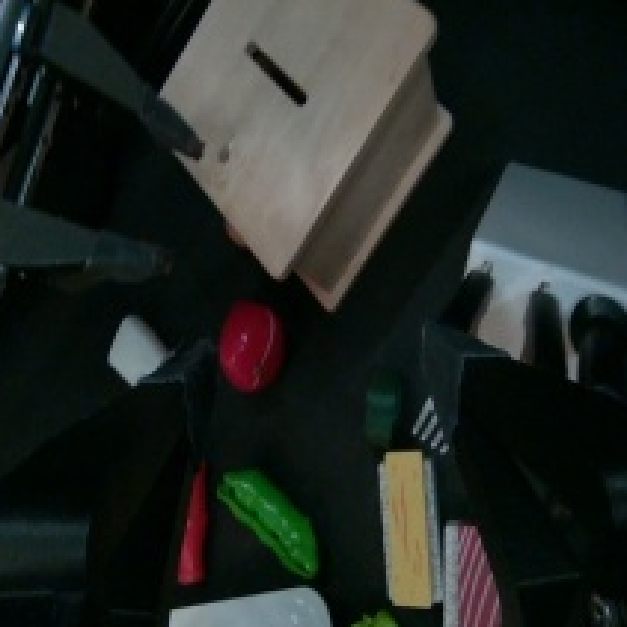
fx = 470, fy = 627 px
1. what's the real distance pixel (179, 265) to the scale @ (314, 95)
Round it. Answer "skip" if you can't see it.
skip
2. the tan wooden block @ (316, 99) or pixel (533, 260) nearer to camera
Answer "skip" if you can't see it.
Closer: pixel (533, 260)
